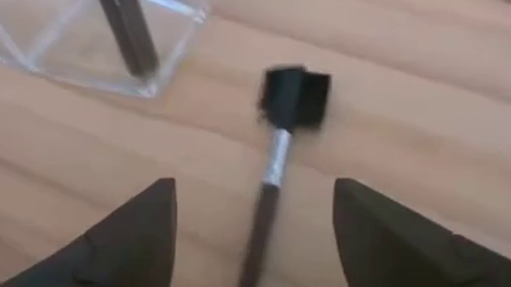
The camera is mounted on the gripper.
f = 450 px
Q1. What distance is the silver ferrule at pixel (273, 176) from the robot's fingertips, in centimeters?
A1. 4.5 centimeters

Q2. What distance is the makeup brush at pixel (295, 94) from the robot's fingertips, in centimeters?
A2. 6.5 centimeters

